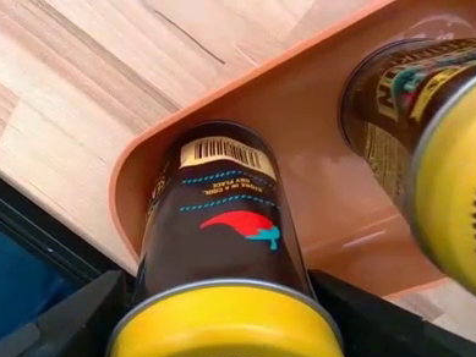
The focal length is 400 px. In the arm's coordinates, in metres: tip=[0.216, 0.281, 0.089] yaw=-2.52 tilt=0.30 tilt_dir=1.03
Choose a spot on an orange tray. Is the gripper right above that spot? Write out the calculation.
Orange tray: at (308, 203)
Going straight down, the gripper lands at: (219, 287)
Gap right in the image ≈ 0.025 m
Gap up in the image ≈ -0.013 m (measured parallel to the ground, though from here the point appears above the landing spot)
Image right, in the arm's axes = (cos(yaw), sin(yaw)) = (cos(-2.52), sin(-2.52)) = (-0.813, -0.582)
Image up, in the arm's axes = (-sin(yaw), cos(yaw)) = (0.582, -0.813)
Move = gap right * image right + gap up * image up = 0.025 * (-0.813, -0.582) + (-0.013) * (0.582, -0.813) = (-0.028, -0.004) m
New position = tip + move = (0.216, 0.281) + (-0.028, -0.004) = (0.188, 0.277) m
Length of the move = sqrt((-0.028)^2 + (-0.004)^2) = 0.028 m
Lined up (within 0.02 m)? 0.028 >= 0.02, so no
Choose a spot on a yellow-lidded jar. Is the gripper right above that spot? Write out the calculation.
Yellow-lidded jar: at (225, 328)
Going straight down, the gripper lands at: (219, 287)
Gap right in the image ≈ 0.007 m
Gap up in the image ≈ 0.020 m (measured parallel to the ground, though from here the point appears below the landing spot)
Image right, in the arm's axes = (cos(yaw), sin(yaw)) = (cos(-2.52), sin(-2.52)) = (-0.813, -0.582)
Image up, in the arm's axes = (-sin(yaw), cos(yaw)) = (0.582, -0.813)
Move = gap right * image right + gap up * image up = 0.007 * (-0.813, -0.582) + 0.020 * (0.582, -0.813) = (0.006, -0.020) m
New position = tip + move = (0.216, 0.281) + (0.006, -0.020) = (0.222, 0.261) m
Length of the move = sqrt(0.006^2 + (-0.020)^2) = 0.021 m
Lined up (within 0.02 m)? 0.021 >= 0.02, so no
